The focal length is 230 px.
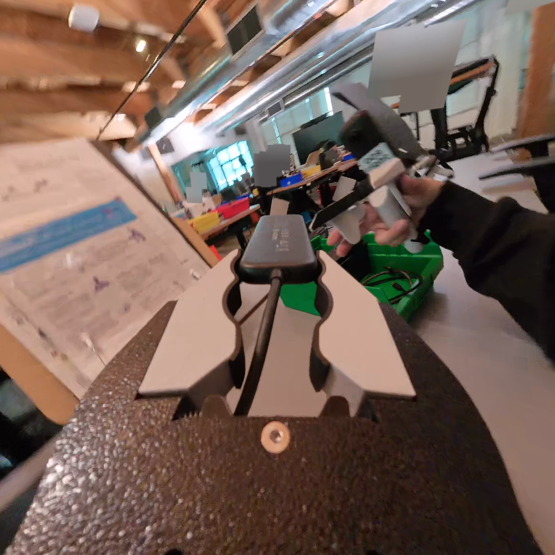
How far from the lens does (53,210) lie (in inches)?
15.22

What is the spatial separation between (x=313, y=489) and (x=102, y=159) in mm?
637

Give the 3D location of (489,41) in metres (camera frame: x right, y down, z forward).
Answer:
(4.427, -4.927, 4.855)

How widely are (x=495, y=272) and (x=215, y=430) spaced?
0.355 metres

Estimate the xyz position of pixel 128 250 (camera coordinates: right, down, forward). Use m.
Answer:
(-0.268, -0.048, 0.419)

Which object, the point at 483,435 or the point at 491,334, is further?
the point at 491,334

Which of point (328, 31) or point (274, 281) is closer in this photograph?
point (274, 281)

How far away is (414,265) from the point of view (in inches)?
19.03

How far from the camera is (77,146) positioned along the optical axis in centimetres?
47.0

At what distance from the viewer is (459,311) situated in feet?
1.241

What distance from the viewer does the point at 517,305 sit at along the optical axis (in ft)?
0.877

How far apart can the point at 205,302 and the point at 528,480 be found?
0.305 meters

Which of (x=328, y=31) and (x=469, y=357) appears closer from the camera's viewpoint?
(x=469, y=357)

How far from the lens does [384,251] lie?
521 millimetres

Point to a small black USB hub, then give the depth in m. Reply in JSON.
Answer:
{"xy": [279, 243], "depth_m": 0.136}

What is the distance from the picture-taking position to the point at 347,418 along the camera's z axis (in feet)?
0.180

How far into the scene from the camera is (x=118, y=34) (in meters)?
3.363

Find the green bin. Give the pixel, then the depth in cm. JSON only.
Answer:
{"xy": [399, 270], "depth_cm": 49.3}

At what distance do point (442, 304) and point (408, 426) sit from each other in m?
0.432
